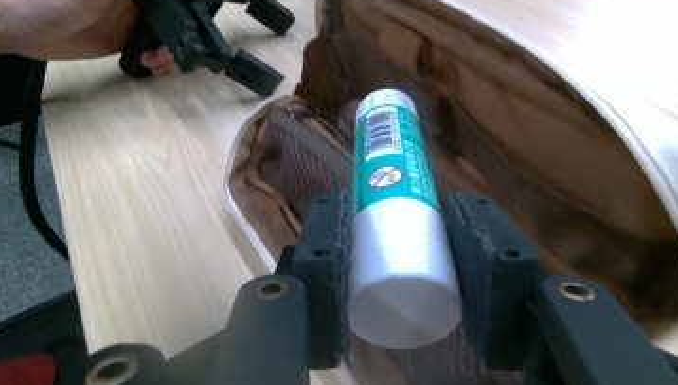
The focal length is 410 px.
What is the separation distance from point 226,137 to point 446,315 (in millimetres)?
252

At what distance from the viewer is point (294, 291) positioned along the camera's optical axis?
6.8cm

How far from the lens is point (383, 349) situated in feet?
0.567

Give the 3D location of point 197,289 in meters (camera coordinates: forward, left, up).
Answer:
(0.224, 0.075, -0.052)

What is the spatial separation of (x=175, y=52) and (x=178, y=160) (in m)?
0.074

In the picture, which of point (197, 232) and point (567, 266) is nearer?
point (567, 266)

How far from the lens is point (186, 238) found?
24.8 cm

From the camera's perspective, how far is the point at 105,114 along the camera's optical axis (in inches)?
13.44

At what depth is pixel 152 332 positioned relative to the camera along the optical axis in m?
0.211

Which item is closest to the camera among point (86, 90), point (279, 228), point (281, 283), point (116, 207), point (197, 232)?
point (281, 283)

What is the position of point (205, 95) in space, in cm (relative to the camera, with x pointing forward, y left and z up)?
(34.2, 10.8, 7.8)

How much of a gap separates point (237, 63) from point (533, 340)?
28.3 centimetres

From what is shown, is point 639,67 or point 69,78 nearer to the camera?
point 639,67

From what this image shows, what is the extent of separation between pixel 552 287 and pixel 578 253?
0.109 metres

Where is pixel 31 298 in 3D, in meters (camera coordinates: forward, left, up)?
(1.012, 0.729, -0.253)

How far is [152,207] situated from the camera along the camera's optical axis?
10.52 inches

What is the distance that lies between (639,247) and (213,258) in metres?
0.201

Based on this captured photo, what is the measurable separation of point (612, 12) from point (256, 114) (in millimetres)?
336

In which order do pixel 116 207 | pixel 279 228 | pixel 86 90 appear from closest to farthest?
1. pixel 279 228
2. pixel 116 207
3. pixel 86 90

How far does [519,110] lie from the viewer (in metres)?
0.149

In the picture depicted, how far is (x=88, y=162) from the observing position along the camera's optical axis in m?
0.305

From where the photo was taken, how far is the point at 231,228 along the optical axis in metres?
0.249

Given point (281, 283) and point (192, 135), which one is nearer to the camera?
point (281, 283)
